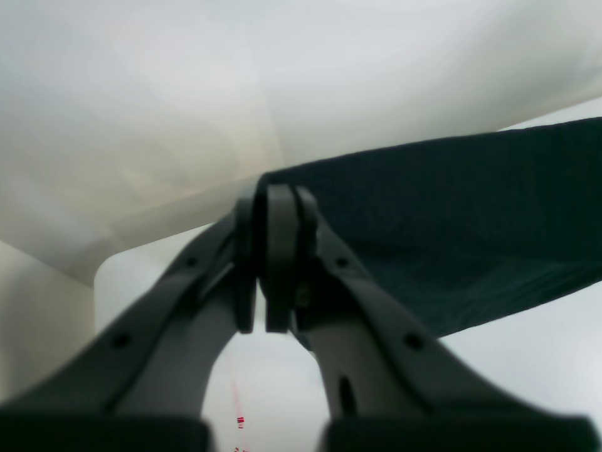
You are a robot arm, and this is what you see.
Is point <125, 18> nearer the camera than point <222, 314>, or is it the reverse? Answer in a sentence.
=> Point <222, 314> is nearer the lens.
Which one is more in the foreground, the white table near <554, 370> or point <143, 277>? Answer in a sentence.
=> The white table near <554, 370> is closer.
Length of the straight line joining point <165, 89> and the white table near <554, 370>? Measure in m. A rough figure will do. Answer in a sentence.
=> I'd say 0.68 metres.
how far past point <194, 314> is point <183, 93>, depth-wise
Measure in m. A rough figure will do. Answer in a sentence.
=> It's 0.45 metres deeper.
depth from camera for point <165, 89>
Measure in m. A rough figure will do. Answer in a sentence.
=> I'd estimate 0.51 metres.
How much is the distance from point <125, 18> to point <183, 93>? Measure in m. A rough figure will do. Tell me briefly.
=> Estimated: 0.13 metres.
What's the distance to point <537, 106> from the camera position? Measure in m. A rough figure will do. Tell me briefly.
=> Looks like 0.78 metres.
